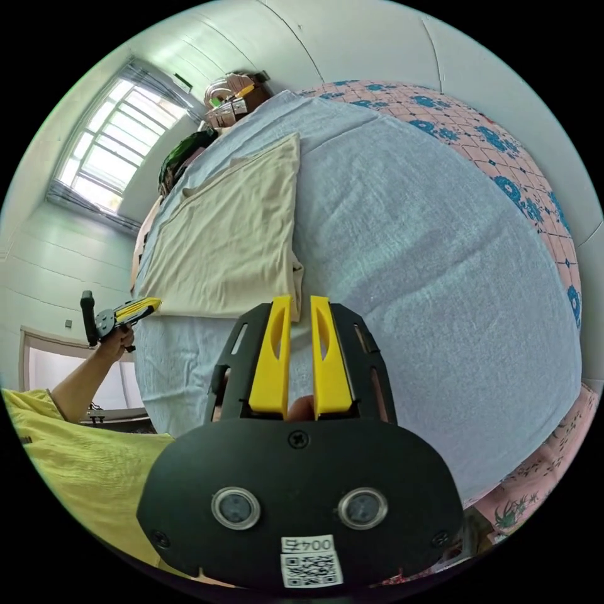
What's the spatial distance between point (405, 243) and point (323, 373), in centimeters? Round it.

Approximately 16 centimeters.

